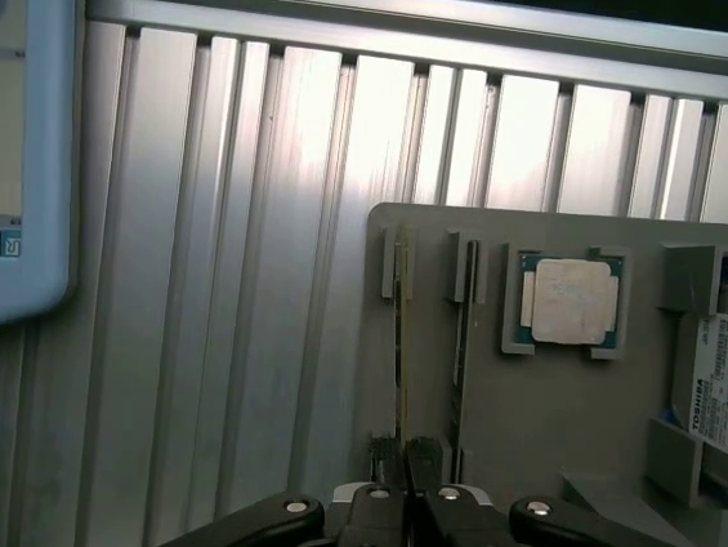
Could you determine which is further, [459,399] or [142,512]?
[142,512]

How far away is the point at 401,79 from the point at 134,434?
248mm

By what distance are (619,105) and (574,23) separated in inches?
1.98

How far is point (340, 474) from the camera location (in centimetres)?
28.0

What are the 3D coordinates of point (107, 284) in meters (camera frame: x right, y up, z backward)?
(-0.143, -0.006, -0.281)

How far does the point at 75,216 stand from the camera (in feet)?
0.854

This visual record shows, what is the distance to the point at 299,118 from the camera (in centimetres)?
28.1

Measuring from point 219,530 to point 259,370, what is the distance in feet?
0.645

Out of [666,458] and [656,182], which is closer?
[666,458]

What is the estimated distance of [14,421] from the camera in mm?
282

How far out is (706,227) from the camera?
0.909 feet

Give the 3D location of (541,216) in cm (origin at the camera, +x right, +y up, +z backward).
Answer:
(9.5, 3.1, -27.4)

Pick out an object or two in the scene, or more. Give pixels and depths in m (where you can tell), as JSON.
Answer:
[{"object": "ram", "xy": [398, 350]}, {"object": "twin stick", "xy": [459, 350], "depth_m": 0.267}, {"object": "silver processor chip", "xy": [572, 302], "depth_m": 0.261}, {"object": "holder", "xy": [527, 427], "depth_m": 0.275}]

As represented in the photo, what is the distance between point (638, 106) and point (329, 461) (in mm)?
261

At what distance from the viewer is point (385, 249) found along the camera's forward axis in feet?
0.870

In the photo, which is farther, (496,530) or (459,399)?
(459,399)

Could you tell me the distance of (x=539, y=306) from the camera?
10.30 inches

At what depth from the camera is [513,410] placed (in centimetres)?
27.4
